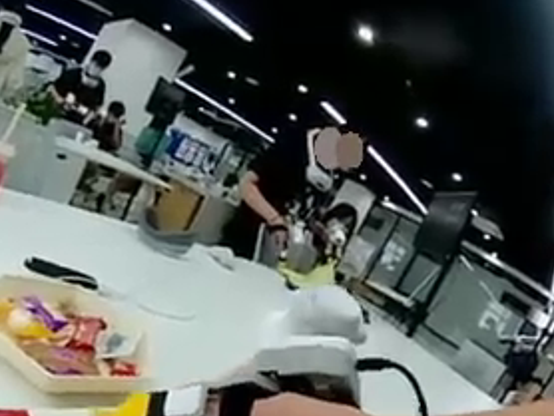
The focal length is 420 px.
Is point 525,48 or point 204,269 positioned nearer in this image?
point 204,269

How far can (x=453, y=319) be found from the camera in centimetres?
557.7

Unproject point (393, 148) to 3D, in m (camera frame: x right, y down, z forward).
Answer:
(1.658, -0.905, 5.873)

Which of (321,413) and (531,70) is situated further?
(531,70)

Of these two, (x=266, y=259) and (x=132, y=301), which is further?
(x=266, y=259)

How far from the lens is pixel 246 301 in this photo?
99.2 cm

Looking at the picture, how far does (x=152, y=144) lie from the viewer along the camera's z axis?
415.5cm

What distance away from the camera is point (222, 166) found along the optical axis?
5735 millimetres

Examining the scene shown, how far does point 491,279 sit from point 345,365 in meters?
6.29

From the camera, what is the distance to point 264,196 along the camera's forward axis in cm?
185.9

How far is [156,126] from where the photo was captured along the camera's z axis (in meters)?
4.08

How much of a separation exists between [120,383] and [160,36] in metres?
5.97

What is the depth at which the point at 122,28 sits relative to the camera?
5305 mm

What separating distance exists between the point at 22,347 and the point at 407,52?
4.17 metres

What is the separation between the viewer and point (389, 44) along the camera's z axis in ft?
12.63

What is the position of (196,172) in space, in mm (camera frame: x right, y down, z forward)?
(-1078, -506, 5670)

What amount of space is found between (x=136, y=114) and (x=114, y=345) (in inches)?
211.51

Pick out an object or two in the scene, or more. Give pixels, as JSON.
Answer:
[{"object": "black remote", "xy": [62, 275]}]
